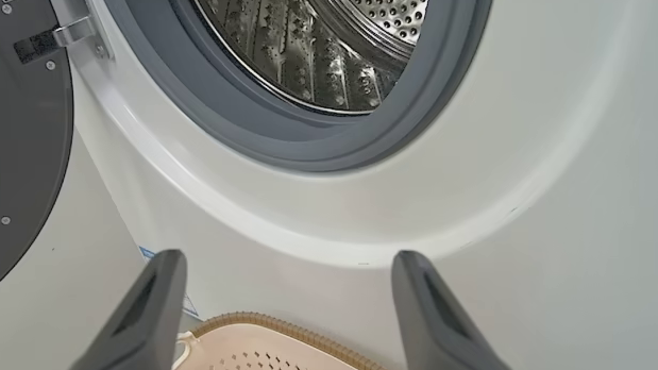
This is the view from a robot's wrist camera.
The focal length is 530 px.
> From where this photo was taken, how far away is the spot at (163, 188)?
Its depth is about 51.4cm.
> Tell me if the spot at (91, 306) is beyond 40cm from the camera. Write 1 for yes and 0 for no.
1
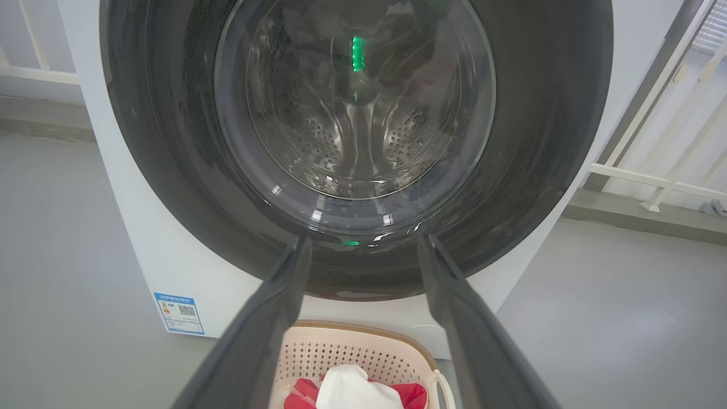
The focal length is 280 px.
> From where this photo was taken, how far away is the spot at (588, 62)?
Its depth is about 23.2cm.
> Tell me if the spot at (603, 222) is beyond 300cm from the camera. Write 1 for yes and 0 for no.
0
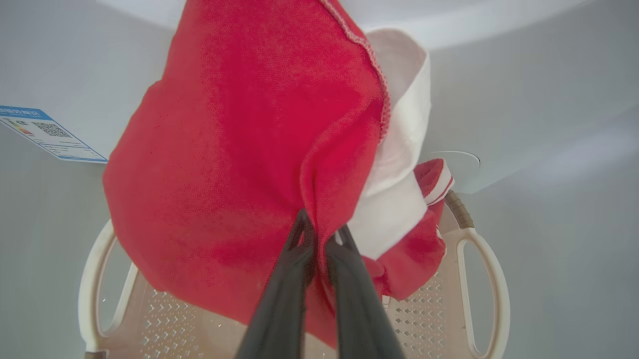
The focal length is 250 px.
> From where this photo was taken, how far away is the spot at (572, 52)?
Its depth is about 14.4cm.
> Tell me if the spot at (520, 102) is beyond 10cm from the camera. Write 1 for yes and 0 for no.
1
